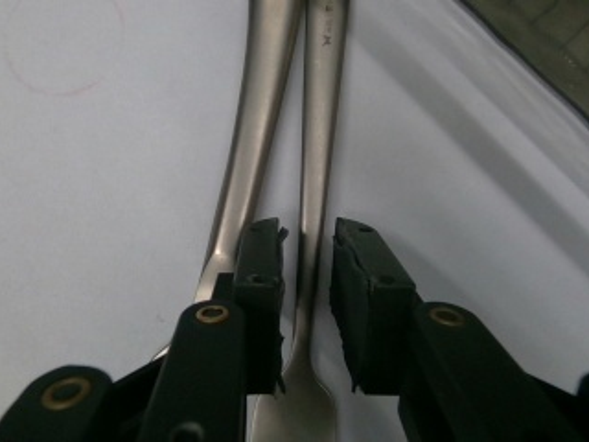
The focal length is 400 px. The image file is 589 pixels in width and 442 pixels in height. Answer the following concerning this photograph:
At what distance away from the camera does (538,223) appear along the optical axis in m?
0.117

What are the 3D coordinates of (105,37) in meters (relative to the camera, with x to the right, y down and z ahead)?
(-0.059, -0.058, 0.121)

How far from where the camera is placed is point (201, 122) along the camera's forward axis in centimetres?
11.9

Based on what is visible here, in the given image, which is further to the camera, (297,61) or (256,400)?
(297,61)

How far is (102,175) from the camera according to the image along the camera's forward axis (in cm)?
11.6

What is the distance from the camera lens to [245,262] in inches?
3.04

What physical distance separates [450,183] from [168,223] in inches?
3.23

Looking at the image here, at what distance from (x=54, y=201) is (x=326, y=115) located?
8.5cm

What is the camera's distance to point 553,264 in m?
0.115

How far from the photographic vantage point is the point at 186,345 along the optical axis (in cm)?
6.0

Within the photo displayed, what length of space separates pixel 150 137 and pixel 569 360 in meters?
0.133

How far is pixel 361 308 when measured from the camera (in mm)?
73

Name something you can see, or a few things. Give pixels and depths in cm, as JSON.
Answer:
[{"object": "steel knife", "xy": [258, 120], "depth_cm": 11.6}, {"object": "steel fork", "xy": [315, 166], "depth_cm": 11.6}, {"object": "faint red circle", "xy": [63, 45], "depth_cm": 12.1}]

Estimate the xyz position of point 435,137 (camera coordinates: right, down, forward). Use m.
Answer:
(0.041, -0.024, 0.119)

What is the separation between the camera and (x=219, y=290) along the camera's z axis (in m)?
0.081

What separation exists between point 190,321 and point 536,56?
0.117 metres
